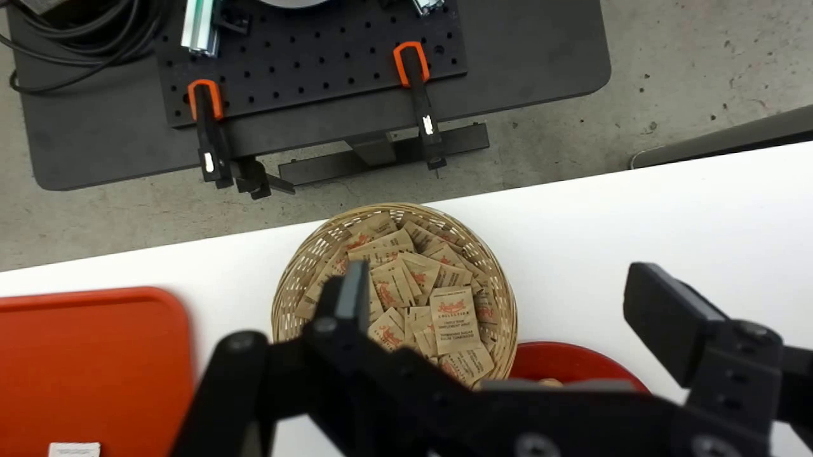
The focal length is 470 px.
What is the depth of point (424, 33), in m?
0.463
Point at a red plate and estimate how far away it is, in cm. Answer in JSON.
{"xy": [577, 362], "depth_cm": 48.3}
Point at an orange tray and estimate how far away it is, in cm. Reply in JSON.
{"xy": [95, 355], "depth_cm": 50.4}
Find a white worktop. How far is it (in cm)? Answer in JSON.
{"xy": [571, 247], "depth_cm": 48.7}
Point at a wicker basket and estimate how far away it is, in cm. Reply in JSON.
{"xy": [506, 298], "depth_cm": 43.3}
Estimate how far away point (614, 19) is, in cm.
138.2
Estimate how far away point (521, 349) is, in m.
0.480
